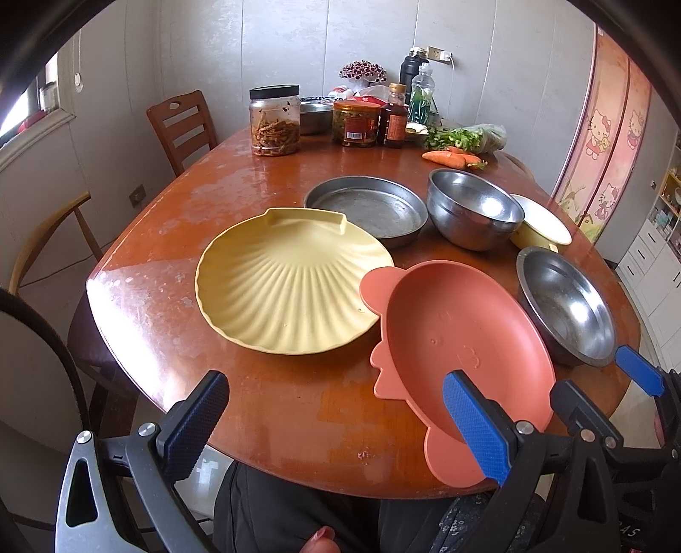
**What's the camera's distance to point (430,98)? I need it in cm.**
About 55.8 cm from the camera.

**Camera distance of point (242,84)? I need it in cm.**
Somewhere near 88.7 cm.

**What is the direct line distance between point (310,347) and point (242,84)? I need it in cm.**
~135.4 cm

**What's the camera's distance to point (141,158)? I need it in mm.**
It's 866 mm away.

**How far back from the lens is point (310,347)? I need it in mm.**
I'd estimate 167 mm.

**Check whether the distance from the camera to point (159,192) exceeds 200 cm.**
no

